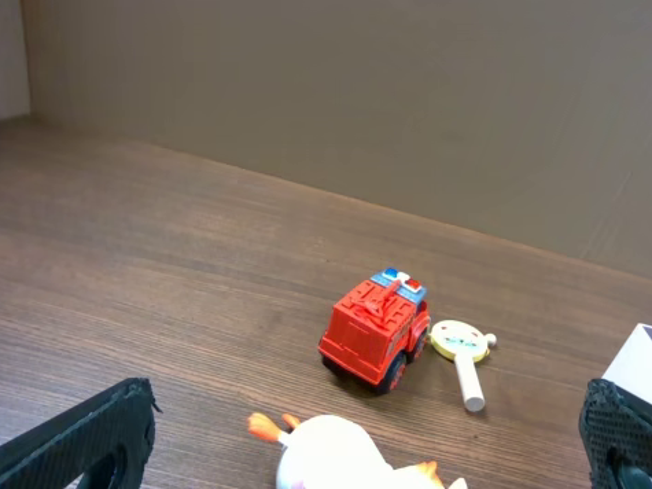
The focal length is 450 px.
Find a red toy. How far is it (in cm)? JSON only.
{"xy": [379, 322], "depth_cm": 29.8}
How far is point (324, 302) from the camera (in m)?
0.410
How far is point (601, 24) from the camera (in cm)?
49.0
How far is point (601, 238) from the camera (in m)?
0.610
